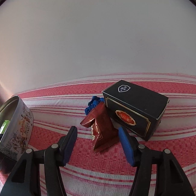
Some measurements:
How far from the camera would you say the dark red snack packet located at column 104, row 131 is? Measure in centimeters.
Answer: 12 centimeters
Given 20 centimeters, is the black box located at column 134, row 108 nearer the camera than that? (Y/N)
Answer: Y
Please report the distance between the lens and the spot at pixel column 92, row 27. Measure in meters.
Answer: 0.19 meters
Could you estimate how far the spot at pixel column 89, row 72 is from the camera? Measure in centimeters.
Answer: 29 centimeters
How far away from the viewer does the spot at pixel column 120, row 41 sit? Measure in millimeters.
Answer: 210 millimeters
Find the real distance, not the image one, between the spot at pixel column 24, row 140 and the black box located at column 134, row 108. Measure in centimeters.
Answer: 22 centimeters
